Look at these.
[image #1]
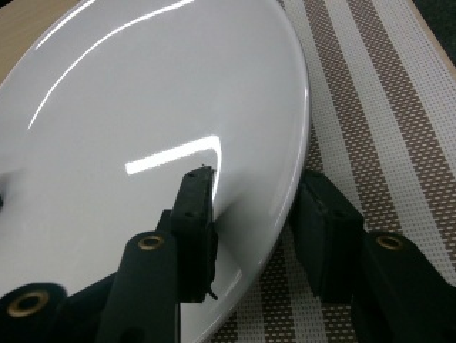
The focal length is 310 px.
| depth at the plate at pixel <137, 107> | 16 centimeters. |
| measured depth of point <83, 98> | 18 centimeters. |
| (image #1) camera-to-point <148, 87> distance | 16 centimeters. |
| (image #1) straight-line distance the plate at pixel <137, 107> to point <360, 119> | 11 centimeters. |
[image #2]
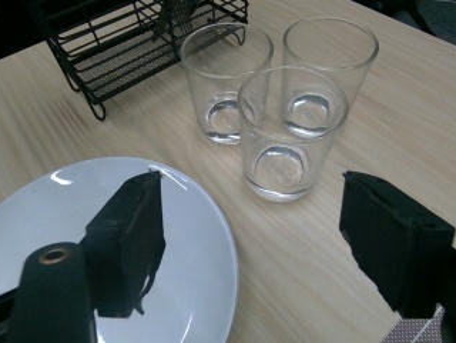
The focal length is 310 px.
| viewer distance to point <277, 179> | 23 centimeters. |
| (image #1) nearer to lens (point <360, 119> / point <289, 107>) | Point <289, 107>. |
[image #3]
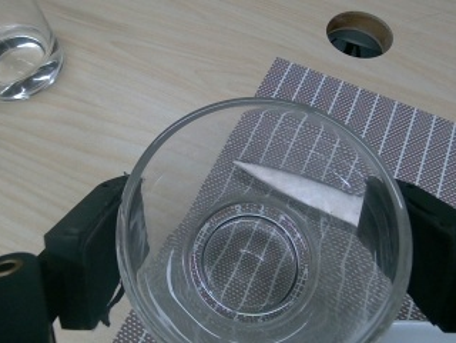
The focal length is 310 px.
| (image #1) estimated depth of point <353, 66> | 16 centimeters. |
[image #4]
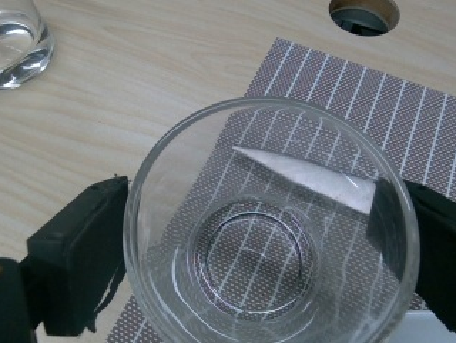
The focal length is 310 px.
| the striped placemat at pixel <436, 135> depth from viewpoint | 18 centimeters. |
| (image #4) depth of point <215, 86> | 20 centimeters. |
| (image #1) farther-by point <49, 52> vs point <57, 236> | 5 centimeters. |
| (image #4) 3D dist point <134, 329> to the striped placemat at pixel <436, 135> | 20 centimeters. |
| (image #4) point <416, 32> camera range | 22 centimeters. |
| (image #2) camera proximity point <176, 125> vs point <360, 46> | Point <360, 46>. |
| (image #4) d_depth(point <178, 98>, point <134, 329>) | 5 centimeters. |
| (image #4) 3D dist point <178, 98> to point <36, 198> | 10 centimeters. |
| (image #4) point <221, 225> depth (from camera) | 16 centimeters. |
